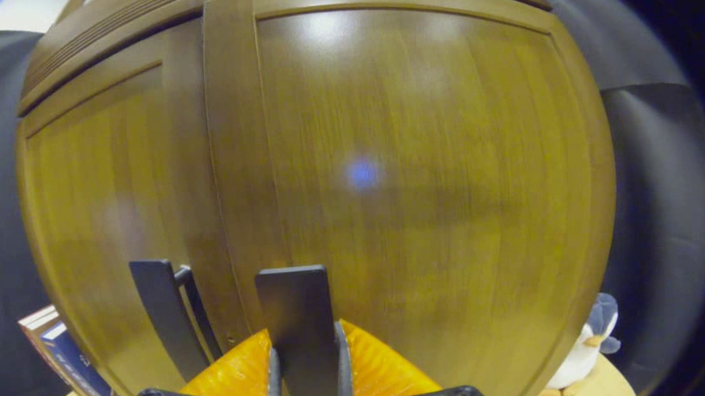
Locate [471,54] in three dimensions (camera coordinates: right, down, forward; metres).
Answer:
(0.072, -0.094, 0.130)

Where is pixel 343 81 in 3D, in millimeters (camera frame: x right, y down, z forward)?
(-3, -67, 130)

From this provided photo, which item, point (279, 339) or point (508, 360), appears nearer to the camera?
point (279, 339)

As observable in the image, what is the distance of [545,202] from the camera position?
0.480ft

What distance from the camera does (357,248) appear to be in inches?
5.73

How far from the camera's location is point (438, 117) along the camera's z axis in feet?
0.443

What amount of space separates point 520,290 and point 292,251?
15.5 centimetres

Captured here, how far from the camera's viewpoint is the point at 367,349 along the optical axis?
105 millimetres

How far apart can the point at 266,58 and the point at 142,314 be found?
0.222m

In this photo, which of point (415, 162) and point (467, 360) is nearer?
point (415, 162)

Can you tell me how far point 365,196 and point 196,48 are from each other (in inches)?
5.38

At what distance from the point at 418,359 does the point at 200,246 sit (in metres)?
0.171

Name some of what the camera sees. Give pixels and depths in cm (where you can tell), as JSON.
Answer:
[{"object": "plush toy", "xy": [582, 359]}, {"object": "dark flat handle", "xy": [293, 307], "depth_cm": 11.0}]

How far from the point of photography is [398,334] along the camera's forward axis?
0.520 ft

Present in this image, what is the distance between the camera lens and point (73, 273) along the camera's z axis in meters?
0.142

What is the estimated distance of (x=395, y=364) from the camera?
0.090 m

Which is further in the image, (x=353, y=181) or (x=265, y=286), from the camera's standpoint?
(x=353, y=181)

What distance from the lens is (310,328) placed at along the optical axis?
0.362ft
